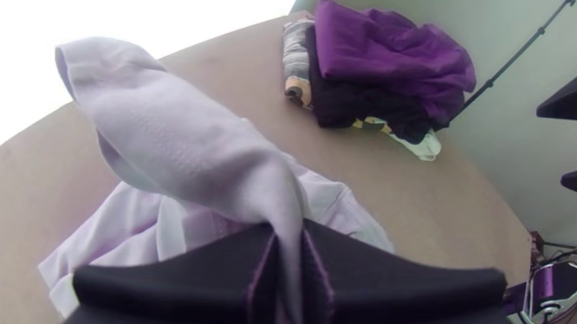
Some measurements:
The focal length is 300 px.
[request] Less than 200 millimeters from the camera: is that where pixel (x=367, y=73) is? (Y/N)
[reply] N
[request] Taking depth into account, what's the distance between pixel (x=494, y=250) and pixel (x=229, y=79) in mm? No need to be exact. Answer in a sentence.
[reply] They're about 541 millimeters apart.
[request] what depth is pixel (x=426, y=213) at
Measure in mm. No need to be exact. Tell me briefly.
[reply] About 411 millimeters.
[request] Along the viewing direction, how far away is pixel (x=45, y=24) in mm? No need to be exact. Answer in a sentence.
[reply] The camera is 316 millimeters from pixel (x=45, y=24).
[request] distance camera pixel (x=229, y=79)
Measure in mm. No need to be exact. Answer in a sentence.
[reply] The depth is 391 millimeters.
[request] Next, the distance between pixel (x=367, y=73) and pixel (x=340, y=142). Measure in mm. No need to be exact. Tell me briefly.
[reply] Approximately 103 millimeters.
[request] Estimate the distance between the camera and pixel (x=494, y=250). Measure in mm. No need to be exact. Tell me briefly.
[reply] Close to 440 millimeters.
